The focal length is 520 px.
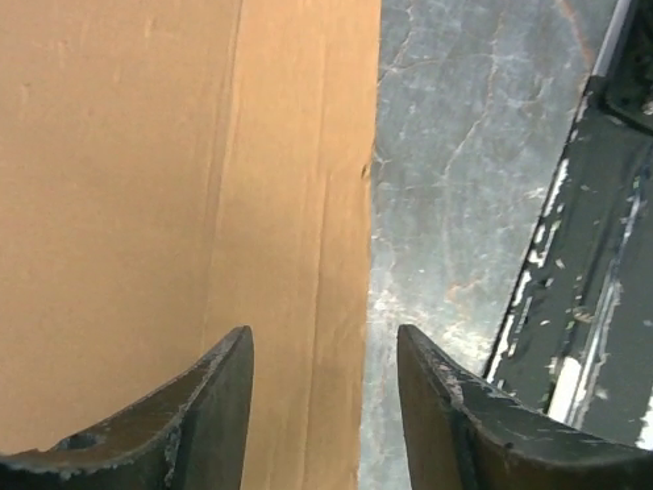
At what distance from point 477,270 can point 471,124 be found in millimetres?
105

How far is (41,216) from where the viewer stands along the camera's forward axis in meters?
0.224

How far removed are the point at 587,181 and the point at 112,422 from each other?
37.4 cm

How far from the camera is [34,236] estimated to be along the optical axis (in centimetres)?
22.1

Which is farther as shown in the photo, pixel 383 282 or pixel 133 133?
pixel 383 282

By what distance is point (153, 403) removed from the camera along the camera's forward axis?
9.1 centimetres

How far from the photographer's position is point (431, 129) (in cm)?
35.9

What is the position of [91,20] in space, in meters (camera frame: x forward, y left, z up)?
(0.245, 0.111, 0.106)

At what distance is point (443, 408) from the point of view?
86 mm

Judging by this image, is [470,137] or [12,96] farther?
[470,137]

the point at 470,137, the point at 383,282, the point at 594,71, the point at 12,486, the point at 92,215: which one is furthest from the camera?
the point at 594,71

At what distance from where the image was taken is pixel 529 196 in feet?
1.186

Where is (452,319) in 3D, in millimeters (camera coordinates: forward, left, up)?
(331, -81, -48)

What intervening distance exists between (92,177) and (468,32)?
287 mm

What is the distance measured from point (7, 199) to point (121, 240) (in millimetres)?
54

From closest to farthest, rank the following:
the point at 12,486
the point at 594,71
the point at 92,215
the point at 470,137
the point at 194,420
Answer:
the point at 12,486
the point at 194,420
the point at 92,215
the point at 470,137
the point at 594,71

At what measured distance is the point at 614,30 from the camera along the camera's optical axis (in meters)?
0.408

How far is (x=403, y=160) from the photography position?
0.350 meters

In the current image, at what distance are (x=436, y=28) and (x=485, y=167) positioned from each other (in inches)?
4.31

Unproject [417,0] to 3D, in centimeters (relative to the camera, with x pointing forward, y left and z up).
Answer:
(38.1, -6.7, 17.8)

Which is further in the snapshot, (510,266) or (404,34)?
(404,34)

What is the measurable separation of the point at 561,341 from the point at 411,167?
15.4 centimetres

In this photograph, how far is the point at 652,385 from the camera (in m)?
0.342
